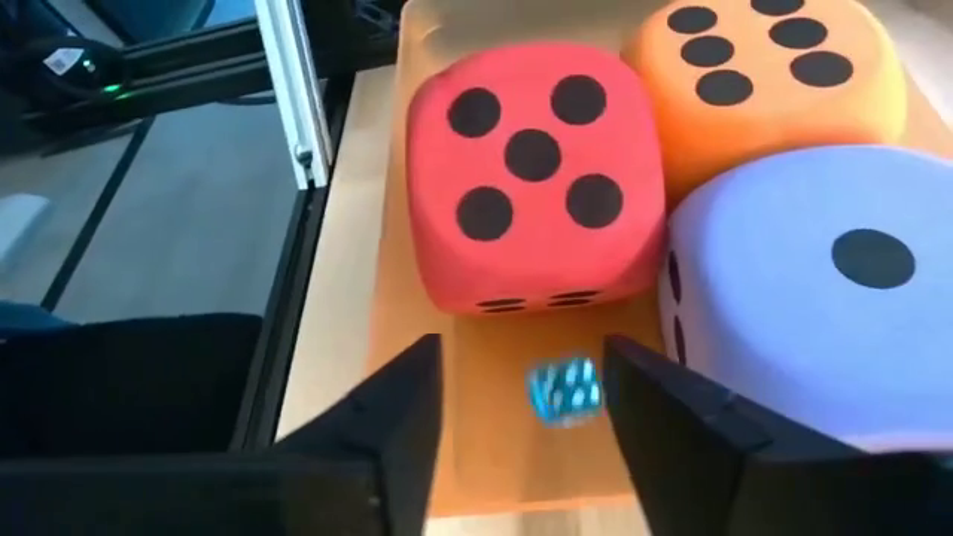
Centering the claw on the tiny blue cube near <563, 390> means moving it 10 mm right and 21 mm down.
The tiny blue cube near <563, 390> lies ahead of the gripper tips, along the gripper axis, by 12 mm.
